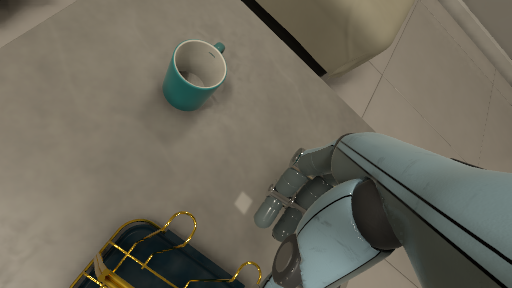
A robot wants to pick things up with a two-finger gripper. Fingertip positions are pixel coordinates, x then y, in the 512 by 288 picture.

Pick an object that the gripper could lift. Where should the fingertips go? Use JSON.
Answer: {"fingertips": [[168, 57], [220, 89]]}

